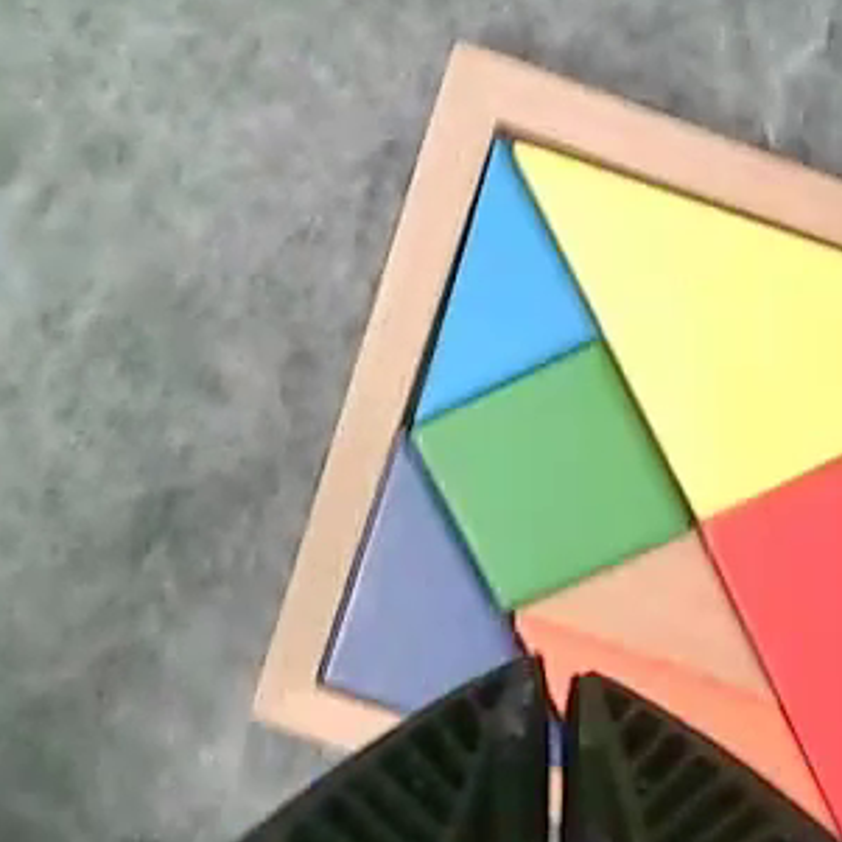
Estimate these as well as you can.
the green square at (x=546, y=468) grasp width: 4 cm
3D dist the blue triangle at (x=516, y=314) to the green square at (x=546, y=468): 3 cm
the blue triangle at (x=516, y=314) distance from lens: 22 cm
depth of the large yellow triangle at (x=776, y=351): 21 cm
